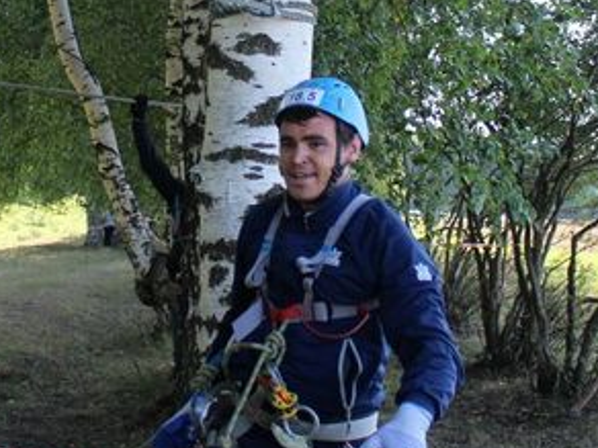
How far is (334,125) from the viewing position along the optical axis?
347 centimetres

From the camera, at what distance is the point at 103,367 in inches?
438

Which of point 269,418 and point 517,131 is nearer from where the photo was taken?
point 269,418

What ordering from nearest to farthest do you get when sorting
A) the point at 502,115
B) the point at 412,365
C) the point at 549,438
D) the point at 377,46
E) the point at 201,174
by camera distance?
the point at 412,365, the point at 201,174, the point at 377,46, the point at 502,115, the point at 549,438

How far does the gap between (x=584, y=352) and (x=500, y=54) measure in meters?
4.73

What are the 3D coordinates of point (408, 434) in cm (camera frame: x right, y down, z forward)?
(31, 60, 302)

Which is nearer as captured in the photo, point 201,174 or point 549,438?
point 201,174

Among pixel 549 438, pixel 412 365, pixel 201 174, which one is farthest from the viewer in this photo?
pixel 549 438

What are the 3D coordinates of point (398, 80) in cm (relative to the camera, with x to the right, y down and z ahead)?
(60, -88, 626)

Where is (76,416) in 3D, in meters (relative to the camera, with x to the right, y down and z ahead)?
(-1.95, 1.68, 8.88)

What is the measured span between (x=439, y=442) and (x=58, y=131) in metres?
5.84

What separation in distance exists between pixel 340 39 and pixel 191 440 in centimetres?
303

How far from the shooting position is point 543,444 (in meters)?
9.25

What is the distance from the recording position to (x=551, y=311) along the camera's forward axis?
35.7 feet

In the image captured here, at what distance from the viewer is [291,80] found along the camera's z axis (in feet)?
14.4

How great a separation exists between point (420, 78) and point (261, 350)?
10.7ft

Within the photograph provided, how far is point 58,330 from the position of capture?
44.1ft

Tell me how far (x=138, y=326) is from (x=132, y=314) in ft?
4.14

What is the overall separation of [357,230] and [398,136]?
9.22 ft

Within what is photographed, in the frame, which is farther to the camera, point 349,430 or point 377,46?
point 377,46

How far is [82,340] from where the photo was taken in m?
12.8

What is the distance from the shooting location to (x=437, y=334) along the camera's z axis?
327 cm

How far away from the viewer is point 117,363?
37.3 ft
